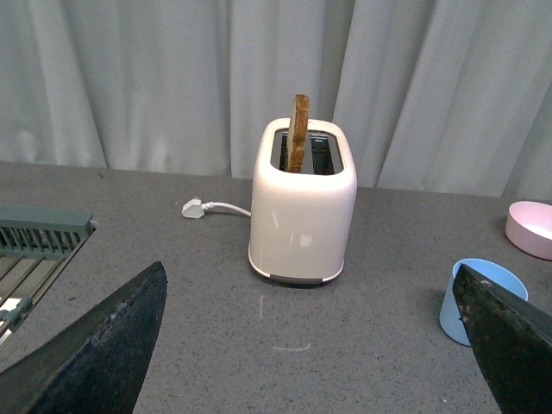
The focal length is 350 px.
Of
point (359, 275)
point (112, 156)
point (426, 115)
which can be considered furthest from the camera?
point (112, 156)

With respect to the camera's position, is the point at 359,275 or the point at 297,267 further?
the point at 359,275

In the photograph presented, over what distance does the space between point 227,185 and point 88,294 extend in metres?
0.339

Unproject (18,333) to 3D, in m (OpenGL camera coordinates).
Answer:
(-0.300, -0.142, -0.398)

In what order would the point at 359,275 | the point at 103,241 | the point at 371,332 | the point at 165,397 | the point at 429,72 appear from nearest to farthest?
1. the point at 165,397
2. the point at 371,332
3. the point at 359,275
4. the point at 103,241
5. the point at 429,72

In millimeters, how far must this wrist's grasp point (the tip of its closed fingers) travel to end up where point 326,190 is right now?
300

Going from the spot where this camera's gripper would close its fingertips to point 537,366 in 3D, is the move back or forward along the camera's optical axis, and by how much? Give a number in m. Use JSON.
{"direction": "back", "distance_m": 0.030}

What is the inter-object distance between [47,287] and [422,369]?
1.598ft

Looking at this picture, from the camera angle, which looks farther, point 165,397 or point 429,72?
point 429,72

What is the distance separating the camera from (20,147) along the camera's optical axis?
734 millimetres

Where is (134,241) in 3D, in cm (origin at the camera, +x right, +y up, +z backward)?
(-22.5, -4.6, -54.7)

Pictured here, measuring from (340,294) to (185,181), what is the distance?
405 mm

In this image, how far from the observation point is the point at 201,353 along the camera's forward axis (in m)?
0.388

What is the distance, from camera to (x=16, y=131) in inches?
28.12

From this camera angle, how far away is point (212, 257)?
522 mm

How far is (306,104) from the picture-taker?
40.0cm

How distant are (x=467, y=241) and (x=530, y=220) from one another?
13.9cm

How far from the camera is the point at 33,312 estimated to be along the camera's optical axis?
1.388 feet

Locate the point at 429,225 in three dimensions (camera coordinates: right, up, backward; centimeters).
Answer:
(28.2, -2.5, -62.7)

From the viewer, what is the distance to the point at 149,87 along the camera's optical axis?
0.655 metres

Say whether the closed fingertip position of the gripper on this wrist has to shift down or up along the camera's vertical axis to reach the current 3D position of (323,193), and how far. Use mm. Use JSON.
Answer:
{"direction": "up", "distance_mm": 40}

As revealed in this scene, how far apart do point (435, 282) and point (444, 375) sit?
5.95 inches

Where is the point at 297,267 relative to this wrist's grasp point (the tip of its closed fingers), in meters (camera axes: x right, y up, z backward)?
(0.018, -0.055, -0.352)

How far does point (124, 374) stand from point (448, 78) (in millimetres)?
664

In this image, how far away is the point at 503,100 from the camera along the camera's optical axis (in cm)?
61.3

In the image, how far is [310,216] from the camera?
1.346ft

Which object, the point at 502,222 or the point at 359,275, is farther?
the point at 502,222
